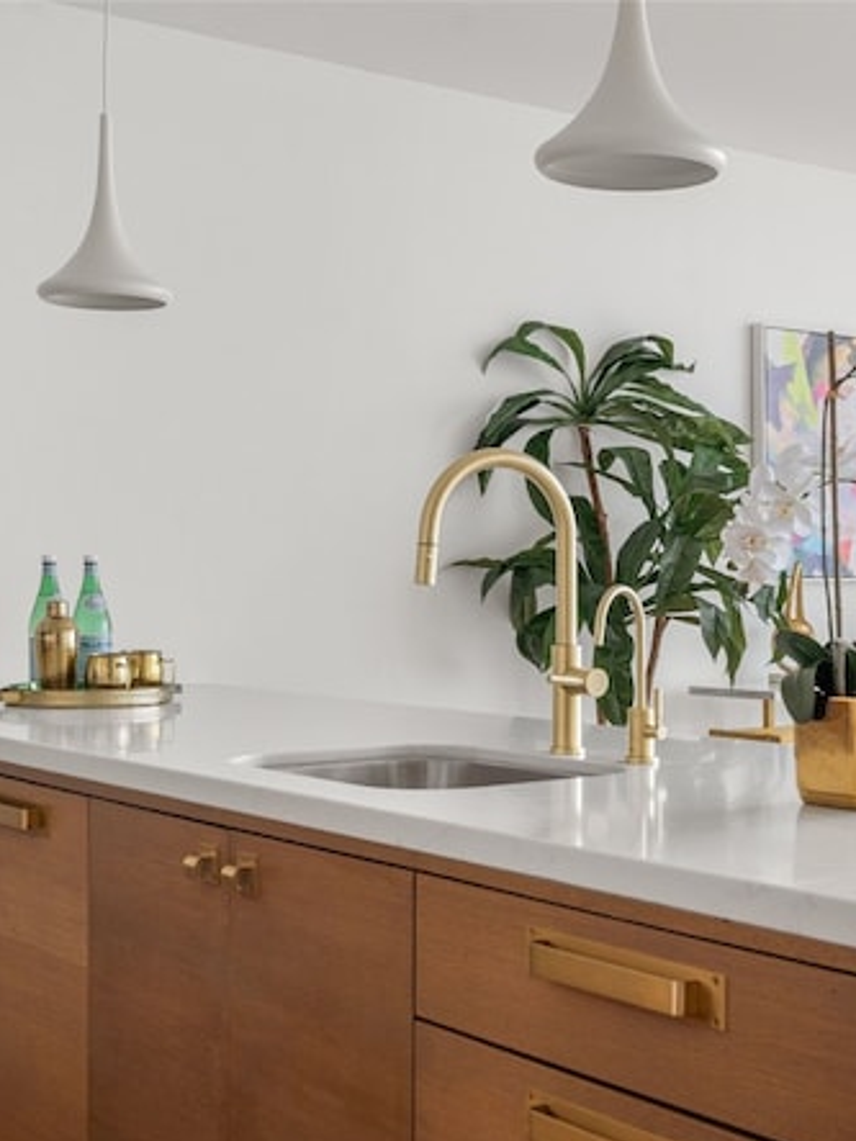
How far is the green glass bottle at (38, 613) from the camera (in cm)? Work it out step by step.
Edges: (55, 560), (29, 681)
True size ≈ 24.2 cm
Size in pixels = √((55 - 29)² + (681 - 560)²) = 124 px
Focal length ≈ 1760 px
Depth = focal length × true size / size in pixels = 1760 × 24.2 / 124 = 343.5 cm
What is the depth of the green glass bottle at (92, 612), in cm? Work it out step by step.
Edges: (90, 557), (82, 684)
True size ≈ 24.4 cm
Size in pixels = √((90 - 82)² + (684 - 557)²) = 127 px
Depth = focal length × true size / size in pixels = 1760 × 24.4 / 127 = 338.1 cm
